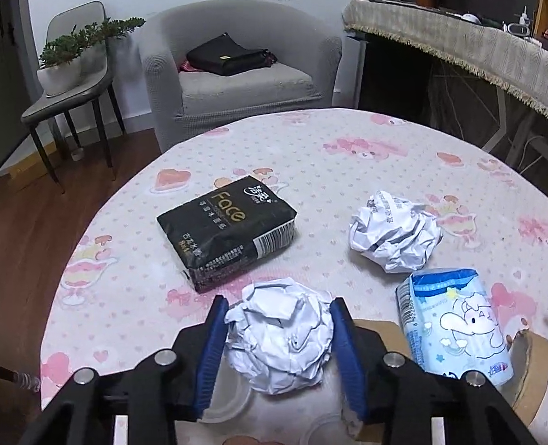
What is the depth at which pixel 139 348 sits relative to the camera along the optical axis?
0.128m

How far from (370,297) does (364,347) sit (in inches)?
2.89

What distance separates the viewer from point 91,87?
2.828ft

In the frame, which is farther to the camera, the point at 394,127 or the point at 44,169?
the point at 44,169

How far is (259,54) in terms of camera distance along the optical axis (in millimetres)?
1020

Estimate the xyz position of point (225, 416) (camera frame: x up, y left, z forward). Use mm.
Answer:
(-87, 22, 106)

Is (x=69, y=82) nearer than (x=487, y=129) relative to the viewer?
Yes

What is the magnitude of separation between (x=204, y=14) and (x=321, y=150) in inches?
49.02

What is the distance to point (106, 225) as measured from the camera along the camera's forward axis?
19.2 cm

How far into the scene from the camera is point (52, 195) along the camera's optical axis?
1066 millimetres

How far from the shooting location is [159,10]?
40.68 inches

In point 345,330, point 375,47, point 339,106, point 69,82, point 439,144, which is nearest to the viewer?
point 345,330

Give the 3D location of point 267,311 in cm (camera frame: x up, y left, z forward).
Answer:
(-3.4, 0.3, 10.6)

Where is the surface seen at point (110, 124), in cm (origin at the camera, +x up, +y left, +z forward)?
(55.2, 91.3, 135.0)

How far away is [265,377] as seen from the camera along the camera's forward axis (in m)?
0.099

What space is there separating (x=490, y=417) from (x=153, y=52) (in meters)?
0.949

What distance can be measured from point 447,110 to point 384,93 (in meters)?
0.369

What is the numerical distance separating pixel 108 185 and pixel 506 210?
1.299m

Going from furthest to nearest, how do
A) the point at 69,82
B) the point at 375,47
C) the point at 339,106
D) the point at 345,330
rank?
the point at 339,106 → the point at 375,47 → the point at 69,82 → the point at 345,330

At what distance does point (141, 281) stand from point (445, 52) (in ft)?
3.693

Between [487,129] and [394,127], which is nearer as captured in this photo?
[394,127]

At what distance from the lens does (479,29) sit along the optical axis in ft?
1.876

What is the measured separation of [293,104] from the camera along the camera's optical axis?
0.968 m
